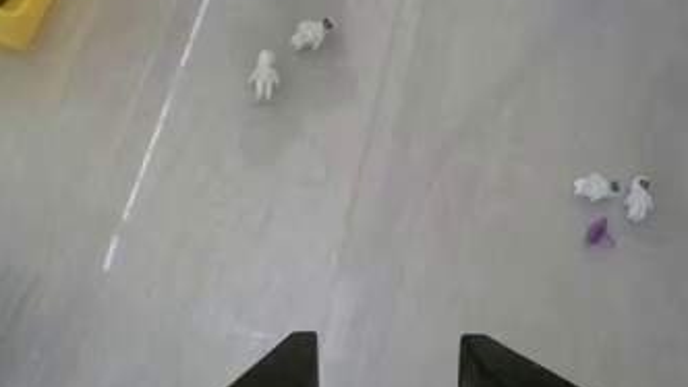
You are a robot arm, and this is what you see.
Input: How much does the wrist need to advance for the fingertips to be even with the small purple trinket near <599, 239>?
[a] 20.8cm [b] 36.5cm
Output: [b] 36.5cm
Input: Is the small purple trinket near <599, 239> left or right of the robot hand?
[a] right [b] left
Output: [a] right
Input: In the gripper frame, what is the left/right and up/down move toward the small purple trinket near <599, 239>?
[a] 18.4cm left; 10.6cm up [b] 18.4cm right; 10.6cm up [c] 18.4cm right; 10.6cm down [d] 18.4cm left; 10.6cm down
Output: [c] 18.4cm right; 10.6cm down
